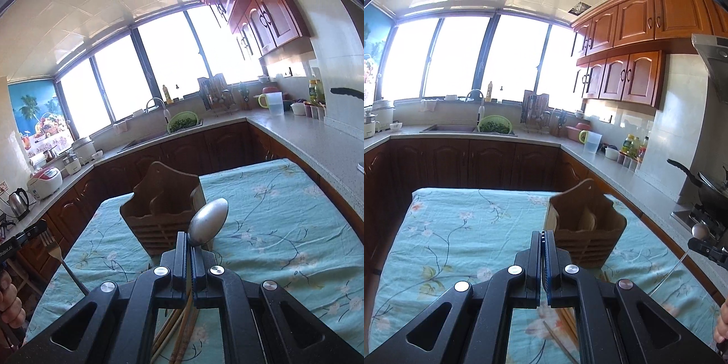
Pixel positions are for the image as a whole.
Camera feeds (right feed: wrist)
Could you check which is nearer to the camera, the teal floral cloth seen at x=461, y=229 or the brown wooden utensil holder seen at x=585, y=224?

The brown wooden utensil holder.

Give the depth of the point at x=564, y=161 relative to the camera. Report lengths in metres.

1.306 metres.

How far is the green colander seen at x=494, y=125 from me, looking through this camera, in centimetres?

141.1 centimetres.

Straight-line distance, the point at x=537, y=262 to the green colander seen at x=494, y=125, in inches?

58.9 inches.

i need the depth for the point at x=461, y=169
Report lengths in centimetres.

121.3 centimetres.

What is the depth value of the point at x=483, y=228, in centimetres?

39.3 centimetres.

